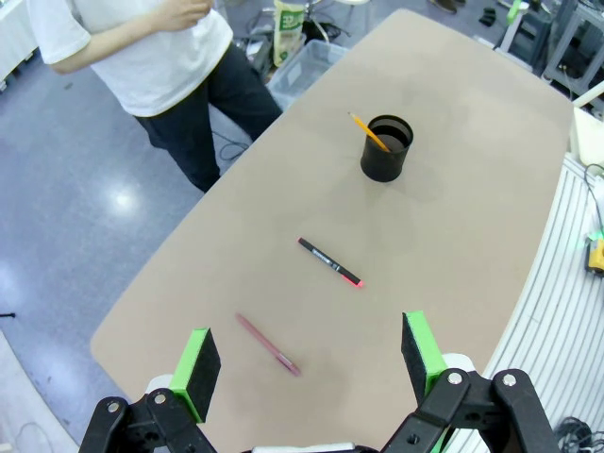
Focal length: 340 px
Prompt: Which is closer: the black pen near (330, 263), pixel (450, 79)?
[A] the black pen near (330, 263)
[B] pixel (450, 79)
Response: A

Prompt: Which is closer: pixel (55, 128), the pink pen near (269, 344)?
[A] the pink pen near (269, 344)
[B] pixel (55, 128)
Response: A

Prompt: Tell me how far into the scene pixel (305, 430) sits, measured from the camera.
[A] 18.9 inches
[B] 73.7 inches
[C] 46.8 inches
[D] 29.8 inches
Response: A

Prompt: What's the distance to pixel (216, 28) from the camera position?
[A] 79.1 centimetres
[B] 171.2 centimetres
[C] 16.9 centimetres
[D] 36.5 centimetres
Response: A

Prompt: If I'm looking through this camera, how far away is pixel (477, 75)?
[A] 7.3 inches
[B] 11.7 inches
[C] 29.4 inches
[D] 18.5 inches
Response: C

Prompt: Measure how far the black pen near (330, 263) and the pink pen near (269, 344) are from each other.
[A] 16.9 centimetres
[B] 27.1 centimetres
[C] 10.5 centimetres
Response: A

